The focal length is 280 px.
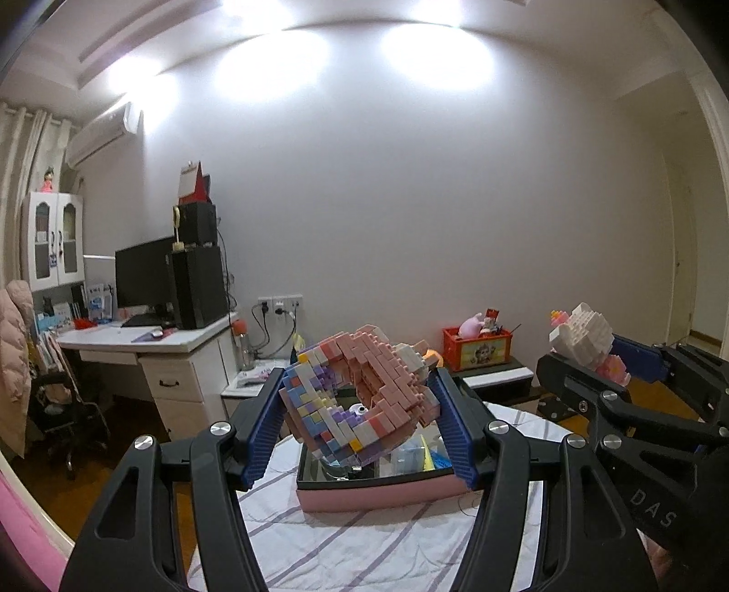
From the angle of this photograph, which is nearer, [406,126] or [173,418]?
[173,418]

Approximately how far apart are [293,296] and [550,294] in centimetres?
153.6

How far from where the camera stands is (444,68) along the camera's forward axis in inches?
47.97

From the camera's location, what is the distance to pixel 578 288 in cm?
145.3

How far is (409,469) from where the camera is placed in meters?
0.279

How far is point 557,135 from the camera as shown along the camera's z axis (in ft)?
4.202

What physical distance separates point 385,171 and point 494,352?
107.4 cm

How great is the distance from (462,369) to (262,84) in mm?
1945

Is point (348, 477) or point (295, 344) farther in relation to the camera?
point (295, 344)

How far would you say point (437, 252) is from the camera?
1.409m

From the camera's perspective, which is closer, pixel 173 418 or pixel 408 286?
pixel 173 418

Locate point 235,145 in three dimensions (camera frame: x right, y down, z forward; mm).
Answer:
(-684, -863, 1292)

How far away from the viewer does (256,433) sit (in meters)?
0.073

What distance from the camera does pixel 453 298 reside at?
4.756ft

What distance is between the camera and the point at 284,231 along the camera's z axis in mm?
1379

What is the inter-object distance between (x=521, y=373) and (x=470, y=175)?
3.498 ft

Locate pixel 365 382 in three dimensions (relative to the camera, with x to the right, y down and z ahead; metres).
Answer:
(0.003, 0.031, 0.102)

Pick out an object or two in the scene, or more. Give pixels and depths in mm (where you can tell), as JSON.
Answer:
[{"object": "pink tray", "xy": [378, 497], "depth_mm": 269}, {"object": "purple-striped white cloth", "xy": [346, 542]}, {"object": "pink-and-pastel brick model", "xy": [360, 392]}]
